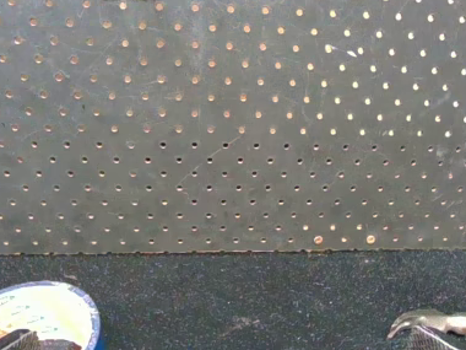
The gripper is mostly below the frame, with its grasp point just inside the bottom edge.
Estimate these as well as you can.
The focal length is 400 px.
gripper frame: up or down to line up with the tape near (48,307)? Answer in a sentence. To aim directly at the tape near (48,307), the end effector must shift, in its own frame, down.
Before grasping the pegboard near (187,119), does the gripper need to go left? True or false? True.
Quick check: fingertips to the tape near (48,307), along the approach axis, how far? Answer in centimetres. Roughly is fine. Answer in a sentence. The tape near (48,307) lies ahead of the gripper tips, along the gripper axis, by 13 cm.
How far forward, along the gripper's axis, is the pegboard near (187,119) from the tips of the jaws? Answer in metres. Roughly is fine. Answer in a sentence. The forward offset of the pegboard near (187,119) from the gripper's fingertips along the gripper's pointing direction is 0.24 m.
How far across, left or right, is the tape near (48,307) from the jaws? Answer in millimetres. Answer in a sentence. Taken left-right from the claw, the tape near (48,307) is located 119 mm to the left.
